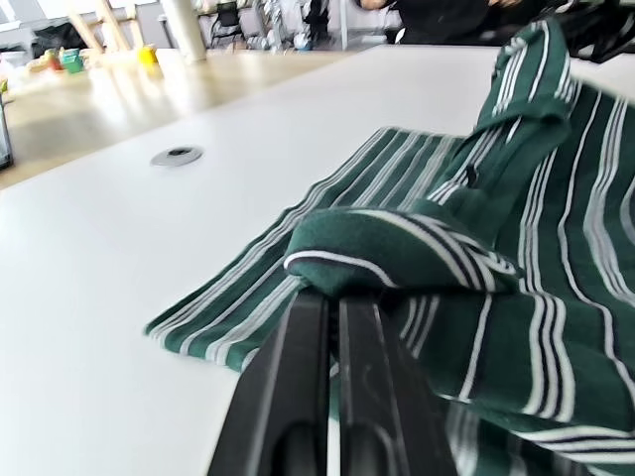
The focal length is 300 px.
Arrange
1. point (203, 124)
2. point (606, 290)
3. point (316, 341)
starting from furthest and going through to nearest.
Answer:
point (203, 124) → point (606, 290) → point (316, 341)

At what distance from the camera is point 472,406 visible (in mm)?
104

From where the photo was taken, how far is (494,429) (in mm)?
106

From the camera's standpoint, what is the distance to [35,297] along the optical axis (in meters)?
0.20

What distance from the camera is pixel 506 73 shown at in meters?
0.24

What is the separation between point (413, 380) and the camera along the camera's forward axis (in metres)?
0.06

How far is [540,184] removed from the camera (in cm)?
22.6

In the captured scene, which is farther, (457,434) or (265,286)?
(265,286)

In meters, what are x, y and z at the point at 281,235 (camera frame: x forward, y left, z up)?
(0.227, 0.033, 0.017)

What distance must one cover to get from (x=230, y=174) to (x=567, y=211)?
28.8 centimetres

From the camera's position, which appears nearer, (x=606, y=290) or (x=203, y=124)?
(x=606, y=290)

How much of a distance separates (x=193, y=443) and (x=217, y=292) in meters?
0.09

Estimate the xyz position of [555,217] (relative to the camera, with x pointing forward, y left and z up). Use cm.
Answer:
(20.4, -15.6, 2.8)

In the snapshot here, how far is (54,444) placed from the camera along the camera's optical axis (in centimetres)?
13.0

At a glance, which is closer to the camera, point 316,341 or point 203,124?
point 316,341

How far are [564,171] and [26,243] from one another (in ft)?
1.42

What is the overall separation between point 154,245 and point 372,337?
0.22 metres

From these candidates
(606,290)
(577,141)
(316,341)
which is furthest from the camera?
(577,141)

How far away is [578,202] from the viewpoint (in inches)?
8.28

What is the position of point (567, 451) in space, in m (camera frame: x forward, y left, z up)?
(0.104, -0.085, -0.068)

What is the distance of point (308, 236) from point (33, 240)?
0.925 ft

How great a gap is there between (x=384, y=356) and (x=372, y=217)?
44 mm

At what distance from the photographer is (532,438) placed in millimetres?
100
